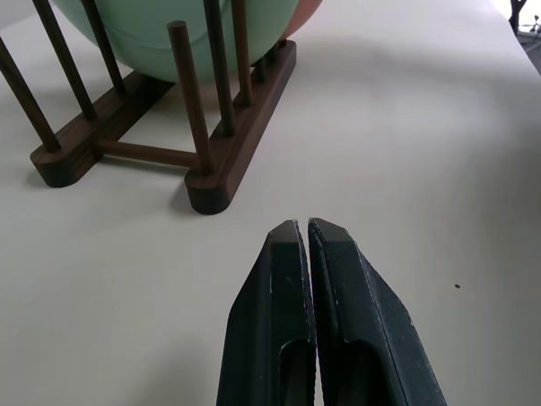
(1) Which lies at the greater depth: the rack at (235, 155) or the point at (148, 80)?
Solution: the point at (148, 80)
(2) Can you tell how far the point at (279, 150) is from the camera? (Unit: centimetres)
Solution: 24.4 centimetres
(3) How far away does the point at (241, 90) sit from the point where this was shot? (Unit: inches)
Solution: 9.7 inches
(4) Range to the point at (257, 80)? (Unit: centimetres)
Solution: 27.7 centimetres
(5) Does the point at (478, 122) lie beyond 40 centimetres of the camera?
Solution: no
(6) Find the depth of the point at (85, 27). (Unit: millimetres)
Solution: 251 millimetres
